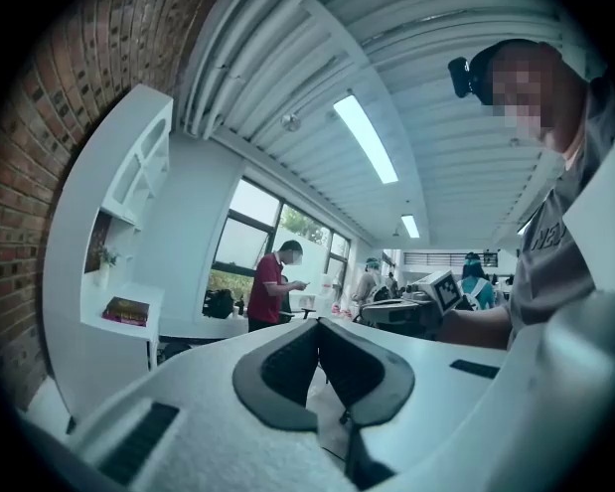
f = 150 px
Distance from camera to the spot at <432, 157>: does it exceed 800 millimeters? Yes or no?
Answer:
Yes.
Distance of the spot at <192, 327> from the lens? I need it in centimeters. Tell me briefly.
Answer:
In this image, the depth of the spot at <192, 327> is roughly 154.9 centimeters.
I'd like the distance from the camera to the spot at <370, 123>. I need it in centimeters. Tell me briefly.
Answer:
The spot at <370, 123> sits 103.7 centimeters from the camera.
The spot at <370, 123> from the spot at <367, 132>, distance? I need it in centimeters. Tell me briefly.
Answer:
The distance from the spot at <370, 123> to the spot at <367, 132> is 10.3 centimeters.
